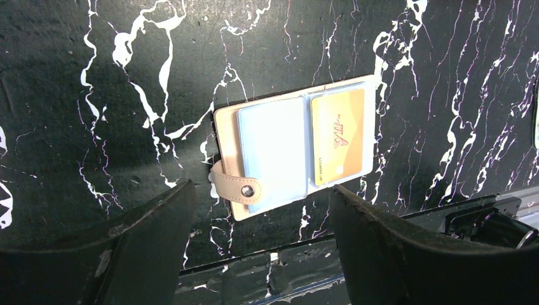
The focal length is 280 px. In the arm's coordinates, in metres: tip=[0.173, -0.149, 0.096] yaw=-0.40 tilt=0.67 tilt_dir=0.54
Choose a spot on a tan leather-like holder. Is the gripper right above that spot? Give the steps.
Tan leather-like holder: at (240, 189)
Going straight down, the gripper lands at: (220, 147)
Gap right in the image ≈ 0.006 m
Gap up in the image ≈ -0.025 m
Image right, in the arm's axes = (cos(yaw), sin(yaw)) = (cos(-0.40), sin(-0.40)) = (0.921, -0.389)
Image up, in the arm's axes = (-sin(yaw), cos(yaw)) = (0.389, 0.921)
Move = gap right × image right + gap up × image up = 0.006 × (0.921, -0.389) + (-0.025) × (0.389, 0.921) = (-0.004, -0.025) m
Goal = tip + move = (0.173, -0.149) + (-0.004, -0.025) = (0.169, -0.174) m
Distance to move = √((-0.004)² + (-0.025)²) = 0.025 m
Lined up (within 0.02 m)? 0.025 ≥ 0.02, so no
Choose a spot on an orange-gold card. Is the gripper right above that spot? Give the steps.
Orange-gold card: at (335, 108)
Going straight down, the gripper lands at: (220, 147)
Gap right in the image ≈ 0.105 m
Gap up in the image ≈ 0.024 m
Image right, in the arm's axes = (cos(yaw), sin(yaw)) = (cos(-0.40), sin(-0.40)) = (0.921, -0.389)
Image up, in the arm's axes = (-sin(yaw), cos(yaw)) = (0.389, 0.921)
Move = gap right × image right + gap up × image up = 0.105 × (0.921, -0.389) + 0.024 × (0.389, 0.921) = (0.106, -0.019) m
Goal = tip + move = (0.173, -0.149) + (0.106, -0.019) = (0.279, -0.168) m
Distance to move = √(0.106² + (-0.019)²) = 0.108 m
Lined up (within 0.02 m)? 0.108 ≥ 0.02, so no
